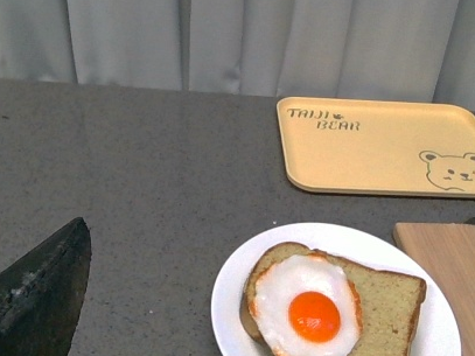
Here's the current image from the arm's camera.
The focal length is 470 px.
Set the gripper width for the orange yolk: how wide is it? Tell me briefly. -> My estimate is 35 mm.
